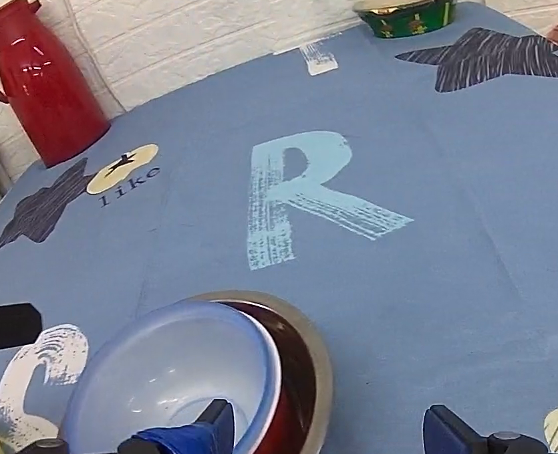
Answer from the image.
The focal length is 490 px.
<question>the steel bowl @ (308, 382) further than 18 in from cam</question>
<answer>No.</answer>
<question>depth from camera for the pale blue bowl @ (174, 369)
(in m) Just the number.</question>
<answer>0.213</answer>
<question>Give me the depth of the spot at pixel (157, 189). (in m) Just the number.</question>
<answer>0.518</answer>
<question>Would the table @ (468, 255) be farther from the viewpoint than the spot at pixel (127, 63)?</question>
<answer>No.</answer>
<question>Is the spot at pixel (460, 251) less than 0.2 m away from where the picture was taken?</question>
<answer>No.</answer>
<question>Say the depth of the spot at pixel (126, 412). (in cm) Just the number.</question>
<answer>20.4</answer>
